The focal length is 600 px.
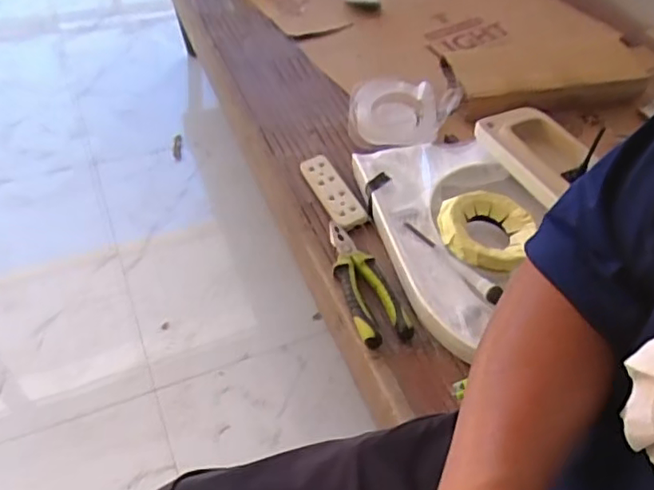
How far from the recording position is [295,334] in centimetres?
111.7

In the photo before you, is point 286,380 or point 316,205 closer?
point 316,205

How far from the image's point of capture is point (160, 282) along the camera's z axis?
1215 mm

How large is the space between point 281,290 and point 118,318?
0.995 ft

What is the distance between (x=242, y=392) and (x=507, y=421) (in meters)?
0.783

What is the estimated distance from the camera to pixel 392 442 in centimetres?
48.6

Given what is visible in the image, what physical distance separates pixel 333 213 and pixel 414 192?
12.0 cm

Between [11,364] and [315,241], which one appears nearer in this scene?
[315,241]

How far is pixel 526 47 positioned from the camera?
1.148 meters

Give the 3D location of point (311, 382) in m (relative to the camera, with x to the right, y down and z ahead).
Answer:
(-0.024, 0.236, 1.042)

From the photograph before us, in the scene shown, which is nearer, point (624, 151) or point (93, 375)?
point (624, 151)

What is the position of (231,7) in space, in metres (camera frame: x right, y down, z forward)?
(-0.209, -0.524, 1.358)

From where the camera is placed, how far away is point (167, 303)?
118.1 cm

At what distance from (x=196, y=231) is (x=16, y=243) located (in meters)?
0.378

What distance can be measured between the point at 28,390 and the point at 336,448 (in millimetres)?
770

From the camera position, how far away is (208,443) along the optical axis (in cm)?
97.4

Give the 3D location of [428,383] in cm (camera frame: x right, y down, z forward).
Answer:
(11.6, 15.8, 68.1)

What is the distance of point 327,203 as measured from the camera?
0.871 m

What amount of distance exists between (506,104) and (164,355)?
75.0cm

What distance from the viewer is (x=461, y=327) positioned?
2.236ft

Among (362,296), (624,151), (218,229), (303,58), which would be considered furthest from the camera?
(218,229)

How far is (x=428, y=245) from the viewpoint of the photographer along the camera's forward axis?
30.10 inches

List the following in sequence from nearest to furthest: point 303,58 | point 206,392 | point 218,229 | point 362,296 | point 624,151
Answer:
point 624,151 → point 362,296 → point 206,392 → point 303,58 → point 218,229
